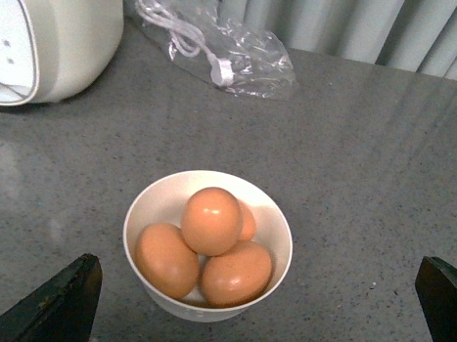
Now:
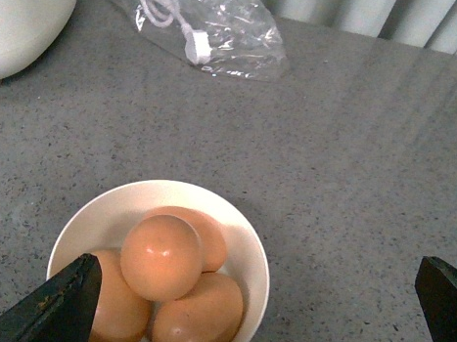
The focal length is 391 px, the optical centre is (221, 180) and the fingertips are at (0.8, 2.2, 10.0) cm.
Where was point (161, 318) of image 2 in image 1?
[209, 269]
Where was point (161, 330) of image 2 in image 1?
[210, 278]
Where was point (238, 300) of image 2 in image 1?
[267, 259]
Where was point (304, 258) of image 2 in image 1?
[318, 238]
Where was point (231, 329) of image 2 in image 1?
[263, 280]
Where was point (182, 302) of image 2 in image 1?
[225, 257]
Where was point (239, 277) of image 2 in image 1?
[267, 245]
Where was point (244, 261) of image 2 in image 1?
[271, 233]
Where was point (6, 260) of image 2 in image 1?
[80, 235]
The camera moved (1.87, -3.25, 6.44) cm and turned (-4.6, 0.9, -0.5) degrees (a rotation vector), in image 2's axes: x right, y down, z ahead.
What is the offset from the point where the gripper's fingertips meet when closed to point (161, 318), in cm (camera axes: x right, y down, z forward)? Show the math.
Same point in image 1: (209, 269)
Lens distortion: small
Corrected for the turn = (209, 269) rotated by (4.6, -0.9, 0.5) degrees = (202, 236)
Parallax in y = 236 − 318 = -82 px
Pixels from centre = 236 − 180 = 56 px
Depth = (focal length × move down − pixels from centre × move ahead) ÷ parallax = (391 × (-3.25) − 56 × 6.44) ÷ (-82) = (-1270.75 − 360.64) ÷ (-82) = -1631.39 ÷ (-82) = 19.9 cm
Right of the camera = (x − centre x) × depth ÷ focal length = (161 − 221) × 19.9 ÷ 391 = -3.1 cm
Down from the camera = (y − centre y) × depth ÷ focal length = (318 − 180) × 19.9 ÷ 391 = 7.0 cm
Offset = (right, down, depth) − fingertips = (-3.1, 7.0, 19.9) − (0.8, 2.2, 10.0) = (-3.9, 4.8, 9.9) cm
If I closed now, would that point be between the fingertips? no
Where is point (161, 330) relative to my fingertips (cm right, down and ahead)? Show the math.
Same point in image 1: (210, 278)
Lens distortion: small
Corrected for the turn = (210, 278) rotated by (4.6, -0.9, 0.5) degrees = (203, 245)
Parallax in y = 245 − 330 = -85 px
Pixels from centre = 245 − 180 = 65 px
Depth = (focal length × move down − pixels from centre × move ahead) ÷ parallax = (391 × (-3.25) − 65 × 6.44) ÷ (-85) = (-1270.75 − 418.6) ÷ (-85) = -1689.35 ÷ (-85) = 19.9 cm
Right of the camera = (x − centre x) × depth ÷ focal length = (161 − 221) × 19.9 ÷ 391 = -3.1 cm
Down from the camera = (y − centre y) × depth ÷ focal length = (330 − 180) × 19.9 ÷ 391 = 7.6 cm
Offset = (right, down, depth) − fingertips = (-3.1, 7.6, 19.9) − (0.8, 2.2, 10.0) = (-3.9, 5.4, 9.9) cm
If I closed now, would that point be between the fingertips? no
